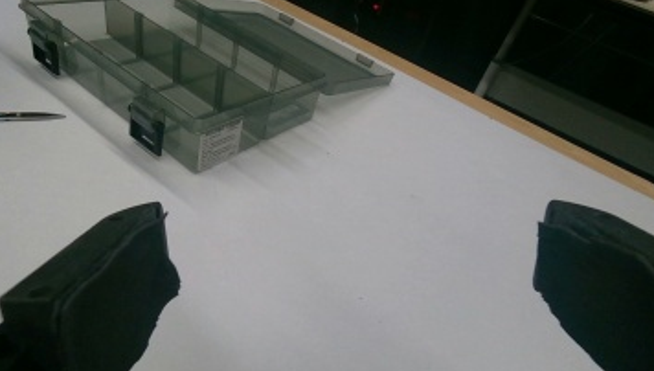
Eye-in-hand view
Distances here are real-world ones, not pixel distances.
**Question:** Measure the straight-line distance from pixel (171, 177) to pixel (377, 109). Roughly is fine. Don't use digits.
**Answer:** twenty-two centimetres

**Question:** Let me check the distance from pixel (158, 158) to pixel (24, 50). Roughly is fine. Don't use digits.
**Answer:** seventeen centimetres

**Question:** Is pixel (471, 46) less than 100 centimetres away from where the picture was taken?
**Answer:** nope

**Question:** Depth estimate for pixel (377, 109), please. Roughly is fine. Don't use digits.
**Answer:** thirty-nine centimetres

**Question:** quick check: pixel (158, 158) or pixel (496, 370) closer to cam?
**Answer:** pixel (496, 370)

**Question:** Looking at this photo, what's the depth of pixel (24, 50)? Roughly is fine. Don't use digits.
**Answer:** thirty-one centimetres

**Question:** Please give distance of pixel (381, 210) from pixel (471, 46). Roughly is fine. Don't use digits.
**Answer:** one hundred fifty-six centimetres

